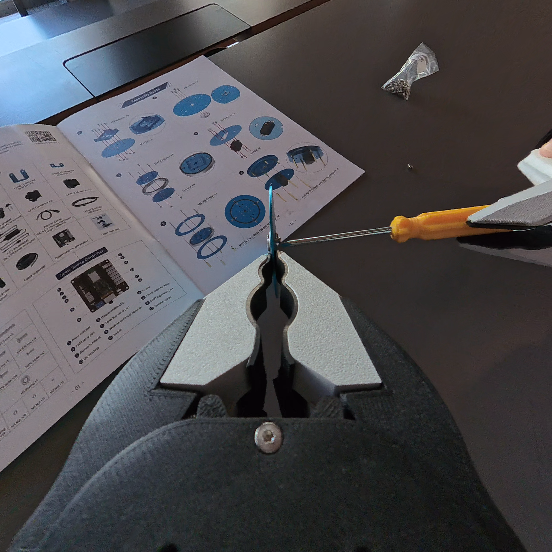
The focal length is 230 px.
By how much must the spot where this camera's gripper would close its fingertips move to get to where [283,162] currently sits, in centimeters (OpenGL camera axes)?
(0.9, 11.1, -10.2)

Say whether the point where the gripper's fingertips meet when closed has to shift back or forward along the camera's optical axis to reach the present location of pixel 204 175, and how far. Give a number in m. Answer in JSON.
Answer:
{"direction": "forward", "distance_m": 0.092}

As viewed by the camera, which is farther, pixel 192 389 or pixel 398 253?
pixel 398 253

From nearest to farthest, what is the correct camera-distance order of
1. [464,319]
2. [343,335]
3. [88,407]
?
[343,335], [88,407], [464,319]

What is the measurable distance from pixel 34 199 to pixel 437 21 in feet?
1.989

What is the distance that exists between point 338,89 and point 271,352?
340mm

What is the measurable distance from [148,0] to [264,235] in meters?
1.773

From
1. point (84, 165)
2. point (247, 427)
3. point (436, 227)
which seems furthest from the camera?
point (84, 165)

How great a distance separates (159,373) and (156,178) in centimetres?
23.6

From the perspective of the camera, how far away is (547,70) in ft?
1.068

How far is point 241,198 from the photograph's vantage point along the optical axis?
235 millimetres

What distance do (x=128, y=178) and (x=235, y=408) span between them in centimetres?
24.3

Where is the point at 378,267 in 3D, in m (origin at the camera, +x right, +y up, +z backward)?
(0.093, 0.008, -0.210)

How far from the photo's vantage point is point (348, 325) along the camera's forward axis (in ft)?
0.271

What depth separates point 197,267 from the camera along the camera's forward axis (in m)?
0.205

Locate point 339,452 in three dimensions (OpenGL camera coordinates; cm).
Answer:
(1.3, -3.6, -4.8)

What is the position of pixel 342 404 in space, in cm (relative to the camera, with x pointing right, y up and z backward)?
(1.7, -3.3, -6.0)

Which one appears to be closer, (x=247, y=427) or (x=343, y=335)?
(x=247, y=427)

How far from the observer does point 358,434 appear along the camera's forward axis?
51 millimetres

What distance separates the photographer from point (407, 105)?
29.4 centimetres

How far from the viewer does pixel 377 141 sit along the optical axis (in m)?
0.270

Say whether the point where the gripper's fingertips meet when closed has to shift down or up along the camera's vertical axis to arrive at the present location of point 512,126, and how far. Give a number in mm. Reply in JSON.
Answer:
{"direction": "up", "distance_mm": 168}

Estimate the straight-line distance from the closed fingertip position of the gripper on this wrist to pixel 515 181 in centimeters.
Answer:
29.1

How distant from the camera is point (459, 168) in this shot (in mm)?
257

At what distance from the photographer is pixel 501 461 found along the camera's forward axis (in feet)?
0.515

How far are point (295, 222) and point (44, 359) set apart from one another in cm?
22.4

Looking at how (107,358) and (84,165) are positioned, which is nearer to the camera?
(107,358)
